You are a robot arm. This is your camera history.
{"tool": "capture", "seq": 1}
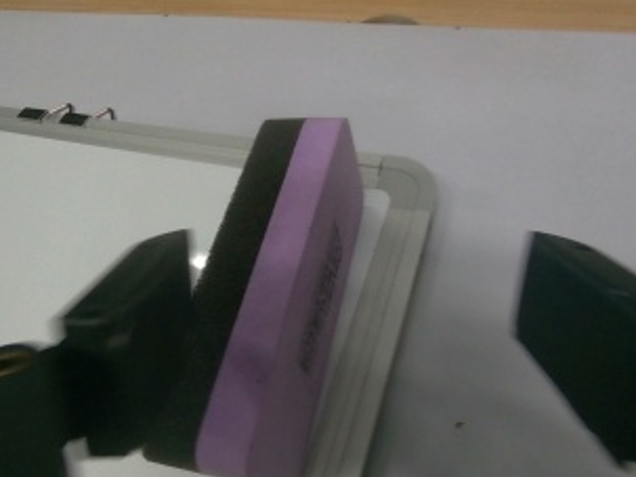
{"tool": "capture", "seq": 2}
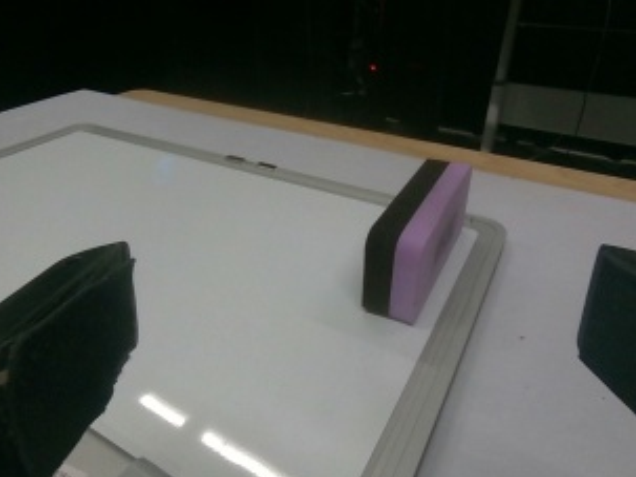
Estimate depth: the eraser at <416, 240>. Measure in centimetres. about 21.5 centimeters
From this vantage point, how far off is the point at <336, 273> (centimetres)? about 27.1 centimeters
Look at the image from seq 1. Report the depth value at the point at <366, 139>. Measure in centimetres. about 21.7 centimeters
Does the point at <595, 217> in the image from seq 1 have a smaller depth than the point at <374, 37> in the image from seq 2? yes
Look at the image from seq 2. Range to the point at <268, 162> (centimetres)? about 42.6 centimeters
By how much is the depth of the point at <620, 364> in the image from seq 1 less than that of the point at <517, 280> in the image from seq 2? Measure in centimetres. 21.3 centimeters
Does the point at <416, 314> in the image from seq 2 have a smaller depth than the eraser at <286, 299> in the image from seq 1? no
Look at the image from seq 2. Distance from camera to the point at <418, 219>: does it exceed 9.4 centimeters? yes
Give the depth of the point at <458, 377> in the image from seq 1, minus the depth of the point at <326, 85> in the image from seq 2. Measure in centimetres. -154.9 centimeters
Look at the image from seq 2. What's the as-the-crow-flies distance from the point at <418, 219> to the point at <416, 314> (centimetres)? about 4.7 centimeters
